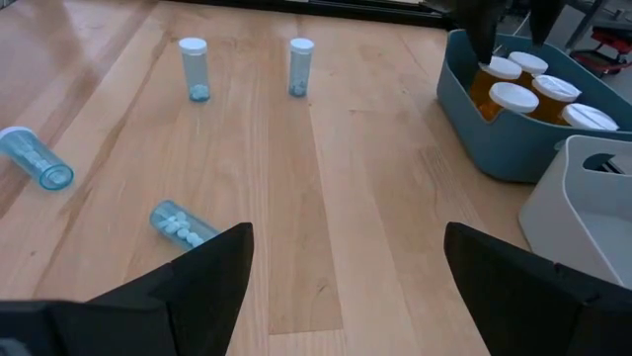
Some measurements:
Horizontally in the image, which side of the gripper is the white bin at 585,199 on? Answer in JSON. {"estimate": "right"}
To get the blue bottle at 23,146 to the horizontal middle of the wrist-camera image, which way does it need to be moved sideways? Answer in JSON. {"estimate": "right"}
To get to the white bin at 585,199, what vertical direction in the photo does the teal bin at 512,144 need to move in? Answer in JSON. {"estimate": "down"}
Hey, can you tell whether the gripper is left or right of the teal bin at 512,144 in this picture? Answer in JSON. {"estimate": "left"}
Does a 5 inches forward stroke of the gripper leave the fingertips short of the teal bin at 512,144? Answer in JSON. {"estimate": true}
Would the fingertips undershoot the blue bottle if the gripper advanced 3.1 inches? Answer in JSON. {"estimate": true}
